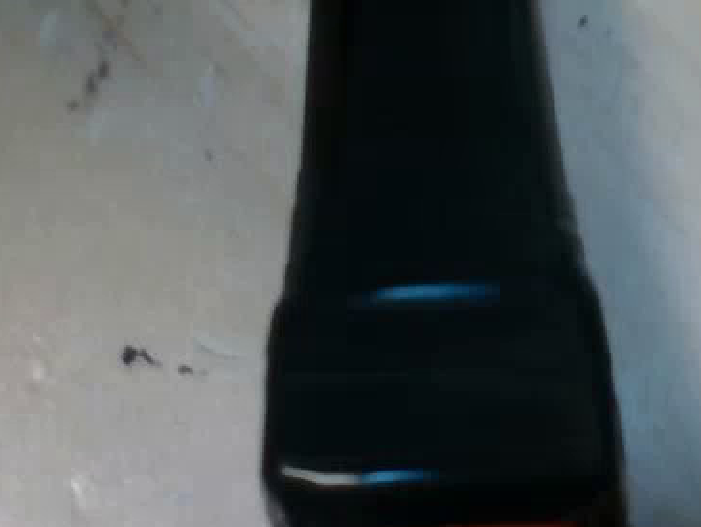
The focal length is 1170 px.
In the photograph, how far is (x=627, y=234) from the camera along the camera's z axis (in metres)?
0.147

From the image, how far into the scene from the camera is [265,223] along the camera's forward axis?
0.489ft

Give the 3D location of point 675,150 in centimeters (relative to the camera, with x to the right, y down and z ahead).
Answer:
(4.2, -1.5, 15.0)

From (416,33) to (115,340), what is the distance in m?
0.061

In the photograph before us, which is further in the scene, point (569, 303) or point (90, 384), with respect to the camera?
point (90, 384)

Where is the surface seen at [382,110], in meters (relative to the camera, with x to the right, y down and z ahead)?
(0.003, -0.013, 0.100)

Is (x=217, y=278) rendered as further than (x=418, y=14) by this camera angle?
Yes

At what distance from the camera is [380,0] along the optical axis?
0.107m

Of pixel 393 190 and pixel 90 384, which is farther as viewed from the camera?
pixel 90 384

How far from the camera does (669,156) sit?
15.0 cm

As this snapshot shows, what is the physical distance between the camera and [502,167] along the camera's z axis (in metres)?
0.096

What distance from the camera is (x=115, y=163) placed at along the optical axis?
152mm

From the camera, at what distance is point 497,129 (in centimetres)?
9.8

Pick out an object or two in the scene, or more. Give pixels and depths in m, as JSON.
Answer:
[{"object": "handle", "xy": [428, 215], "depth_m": 0.093}]

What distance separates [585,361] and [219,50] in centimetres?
8.7

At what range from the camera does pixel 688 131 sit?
15.1 cm

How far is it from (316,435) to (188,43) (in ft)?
0.285

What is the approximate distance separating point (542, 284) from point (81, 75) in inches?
3.45
